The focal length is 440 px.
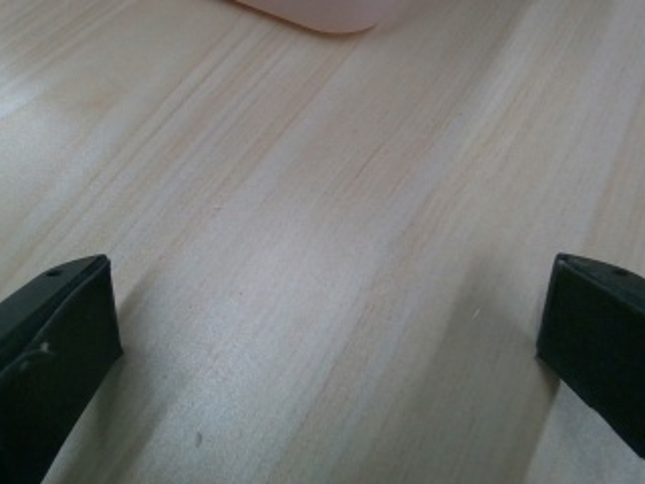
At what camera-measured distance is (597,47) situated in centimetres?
18.6

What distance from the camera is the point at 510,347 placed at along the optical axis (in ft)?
0.411

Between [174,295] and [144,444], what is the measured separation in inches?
1.54

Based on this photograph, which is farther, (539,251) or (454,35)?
(454,35)

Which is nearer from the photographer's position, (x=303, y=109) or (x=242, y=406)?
(x=242, y=406)

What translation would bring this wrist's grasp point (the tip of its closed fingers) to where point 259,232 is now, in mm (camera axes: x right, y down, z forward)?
(-19, -10, 19)

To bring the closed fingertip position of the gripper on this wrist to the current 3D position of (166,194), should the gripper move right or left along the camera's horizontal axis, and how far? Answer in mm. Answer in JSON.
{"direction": "left", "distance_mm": 50}

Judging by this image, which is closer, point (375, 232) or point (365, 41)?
point (375, 232)

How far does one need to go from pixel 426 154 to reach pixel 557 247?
0.050 m

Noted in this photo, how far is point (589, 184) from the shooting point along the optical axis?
0.154 m

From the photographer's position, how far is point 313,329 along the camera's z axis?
122mm

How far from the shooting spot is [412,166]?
0.492 feet

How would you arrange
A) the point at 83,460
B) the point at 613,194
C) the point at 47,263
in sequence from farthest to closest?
1. the point at 613,194
2. the point at 47,263
3. the point at 83,460

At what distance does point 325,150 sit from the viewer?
0.150 meters

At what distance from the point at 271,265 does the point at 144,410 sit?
0.052 m

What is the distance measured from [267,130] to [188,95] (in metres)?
0.033

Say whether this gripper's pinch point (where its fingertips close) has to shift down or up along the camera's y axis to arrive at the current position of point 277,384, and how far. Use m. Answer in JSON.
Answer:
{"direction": "down", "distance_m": 0.030}

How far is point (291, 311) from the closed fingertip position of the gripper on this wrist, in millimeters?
18

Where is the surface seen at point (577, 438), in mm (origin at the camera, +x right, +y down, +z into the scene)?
(64, 50, 116)

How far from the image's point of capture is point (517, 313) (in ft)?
0.427

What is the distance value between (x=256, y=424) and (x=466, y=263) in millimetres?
76

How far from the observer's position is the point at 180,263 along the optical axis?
126 mm

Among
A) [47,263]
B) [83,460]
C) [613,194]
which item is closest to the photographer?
[83,460]

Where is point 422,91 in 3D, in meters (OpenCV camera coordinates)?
(0.037, -0.056, 0.166)

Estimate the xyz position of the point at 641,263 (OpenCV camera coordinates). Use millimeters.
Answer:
(97, 6, 141)

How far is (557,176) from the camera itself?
154 mm

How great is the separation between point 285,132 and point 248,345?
75 millimetres
